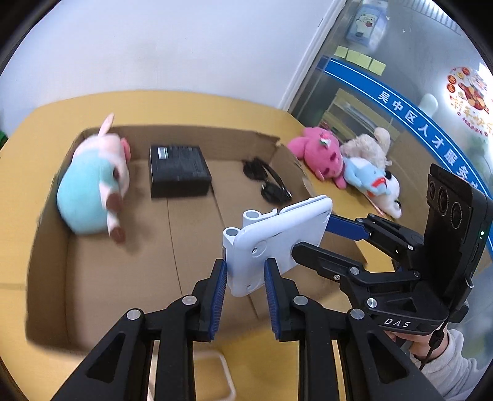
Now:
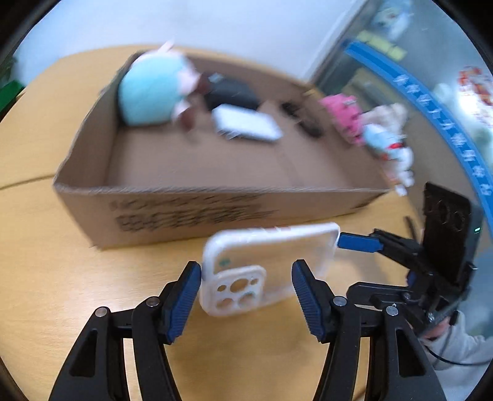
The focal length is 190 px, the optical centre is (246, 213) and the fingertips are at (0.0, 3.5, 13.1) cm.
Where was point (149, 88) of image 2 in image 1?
[77, 206]
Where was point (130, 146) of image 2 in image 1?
[80, 257]
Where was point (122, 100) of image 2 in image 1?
[62, 212]
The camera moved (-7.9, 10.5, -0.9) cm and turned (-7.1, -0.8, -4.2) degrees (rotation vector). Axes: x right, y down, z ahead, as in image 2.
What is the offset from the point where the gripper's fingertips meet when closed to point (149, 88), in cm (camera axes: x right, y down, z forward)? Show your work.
In image 1: (77, 206)
Lens distortion: too large to triangulate
Estimated depth ≈ 16.5 cm
Right of the camera ≈ -11.4 cm
Down from the camera ≈ -14.7 cm
Offset = (right, down, depth) − fingertips = (-11.4, -14.7, 16.5) − (0.0, 3.5, 13.1) = (-11.4, -18.2, 3.4) cm
Between the fingers? no
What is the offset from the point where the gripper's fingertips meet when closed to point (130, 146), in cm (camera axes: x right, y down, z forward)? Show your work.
In image 1: (80, 257)
Lens distortion: too large to triangulate
Estimated depth ≈ 19.9 cm
Right of the camera ≈ -14.8 cm
Down from the camera ≈ -8.6 cm
Offset = (right, down, depth) − fingertips = (-14.8, -8.6, 19.9) − (0.0, 3.5, 13.1) = (-14.8, -12.1, 6.8) cm
Between the fingers? no
